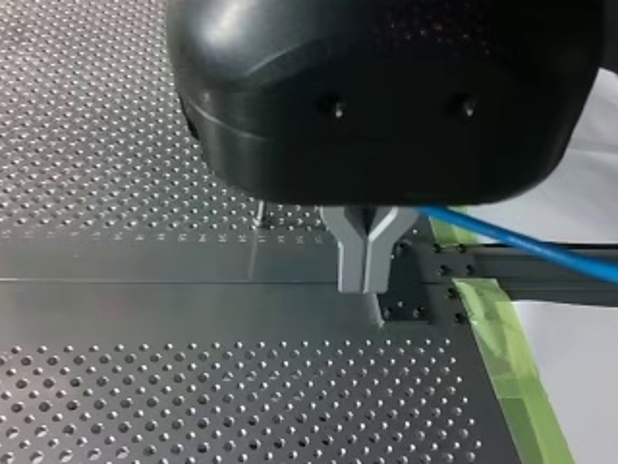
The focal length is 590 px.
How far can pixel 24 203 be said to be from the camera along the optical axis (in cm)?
58.3

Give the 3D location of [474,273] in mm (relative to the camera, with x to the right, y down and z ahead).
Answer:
(177, 44, 623)

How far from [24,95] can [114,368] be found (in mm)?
371

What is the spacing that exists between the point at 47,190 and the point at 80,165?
47 millimetres

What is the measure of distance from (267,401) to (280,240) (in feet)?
0.58

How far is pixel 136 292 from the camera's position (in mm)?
538

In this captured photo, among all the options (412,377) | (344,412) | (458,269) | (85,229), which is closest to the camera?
(344,412)

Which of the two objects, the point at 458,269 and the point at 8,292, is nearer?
the point at 8,292

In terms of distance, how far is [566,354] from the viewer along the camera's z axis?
0.57 m

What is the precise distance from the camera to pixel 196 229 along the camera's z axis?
23.58 inches

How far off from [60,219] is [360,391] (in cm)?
33.1

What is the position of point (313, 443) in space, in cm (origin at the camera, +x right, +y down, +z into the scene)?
(0.4, 17.2, 47.2)

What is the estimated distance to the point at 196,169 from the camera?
2.146 ft

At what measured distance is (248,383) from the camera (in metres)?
0.50

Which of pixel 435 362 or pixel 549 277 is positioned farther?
pixel 549 277

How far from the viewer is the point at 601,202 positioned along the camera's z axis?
75.0cm

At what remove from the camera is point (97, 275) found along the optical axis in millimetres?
544
